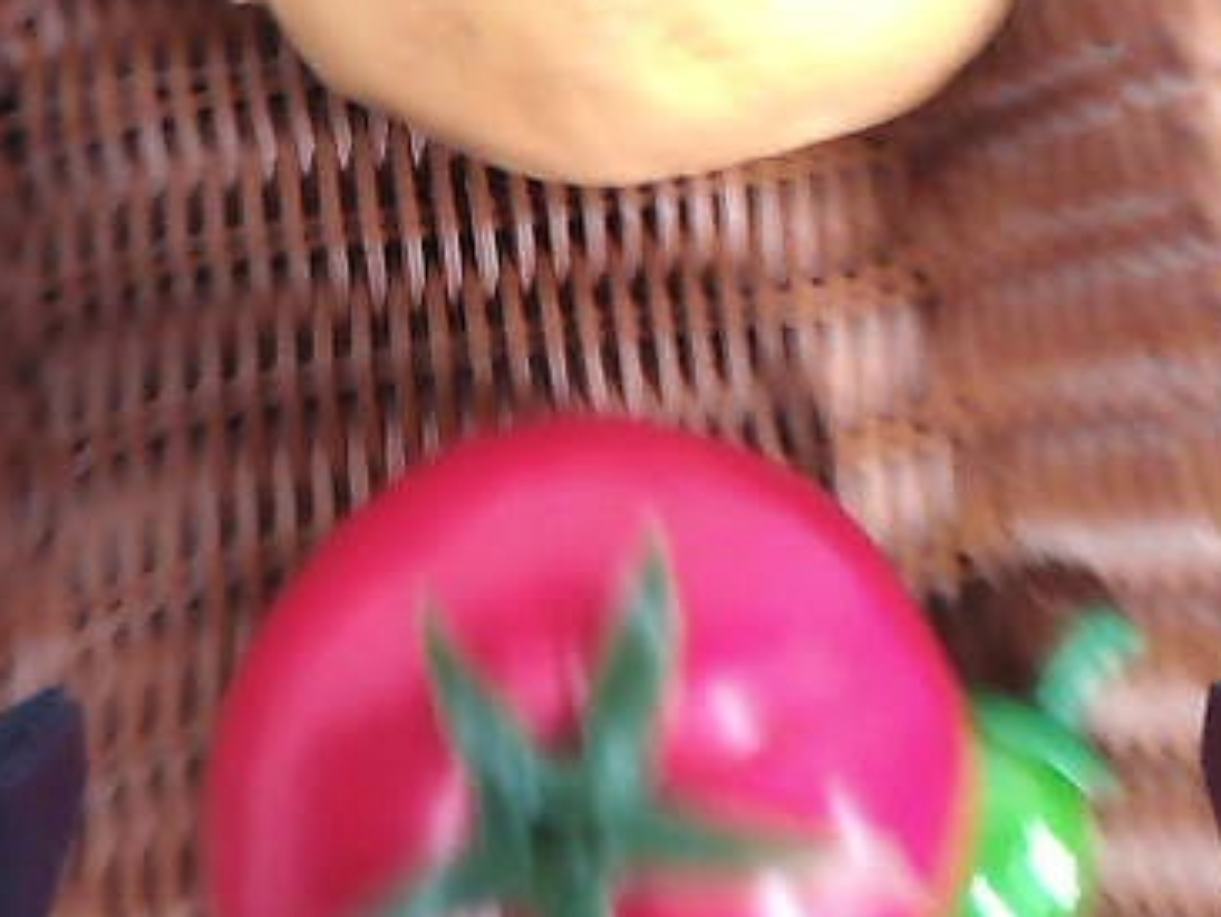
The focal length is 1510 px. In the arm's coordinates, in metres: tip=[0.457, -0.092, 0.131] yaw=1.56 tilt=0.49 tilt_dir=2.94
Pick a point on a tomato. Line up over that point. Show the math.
Tomato: at (593, 768)
Where the gripper would land: (638, 699)
Error right in the picture ≈ -0.004 m
Error up in the picture ≈ -0.006 m
Picture right, in the arm's axes = (cos(yaw), sin(yaw)) = (cos(1.56), sin(1.56)) = (0.011, 1.000)
Picture up, in the arm's axes = (-sin(yaw), cos(yaw)) = (-1.000, 0.011)
Move = error right × picture right + error up × picture up = -0.004 × (0.011, 1.000) + (-0.006) × (-1.000, 0.011) = (0.006, -0.004) m
Goal = tip + move = (0.457, -0.092) + (0.006, -0.004) = (0.463, -0.096) m
Distance to move = √(0.006² + (-0.004)²) = 0.007 m
Lined up to begin with (within 0.02 m)? 0.007 < 0.02, so yes
